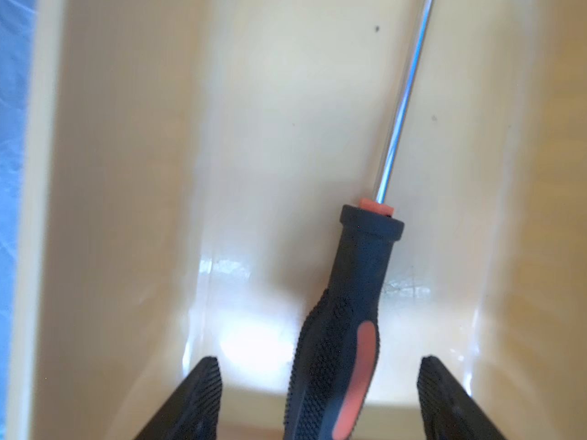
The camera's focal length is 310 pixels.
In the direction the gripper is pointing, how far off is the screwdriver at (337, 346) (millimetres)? 16 millimetres
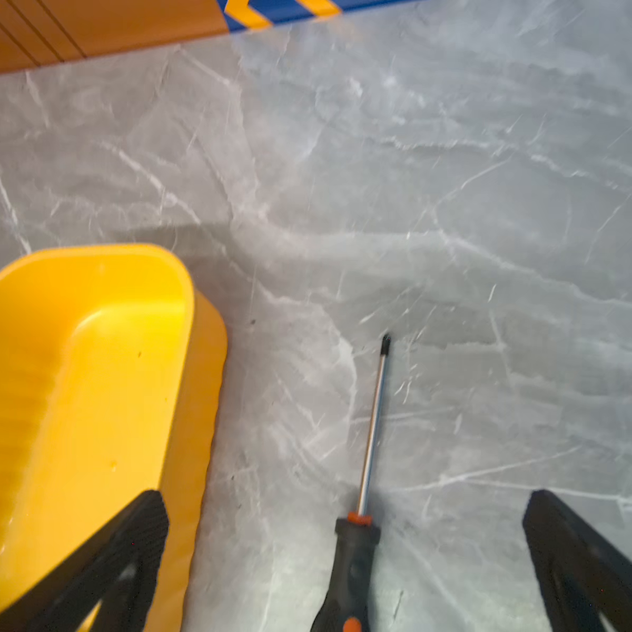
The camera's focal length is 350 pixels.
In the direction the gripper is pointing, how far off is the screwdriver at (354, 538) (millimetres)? 53 millimetres
